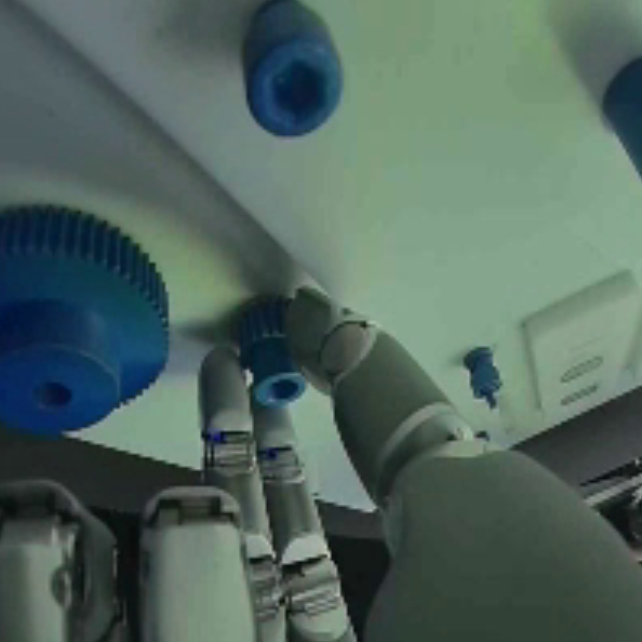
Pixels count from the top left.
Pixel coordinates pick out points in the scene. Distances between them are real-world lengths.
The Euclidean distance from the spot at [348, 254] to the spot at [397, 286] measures 1 in.
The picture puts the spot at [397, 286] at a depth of 5 in.
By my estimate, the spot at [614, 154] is 4 in from the camera.
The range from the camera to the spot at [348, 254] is 4 in.
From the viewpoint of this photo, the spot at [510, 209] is 4 in away.
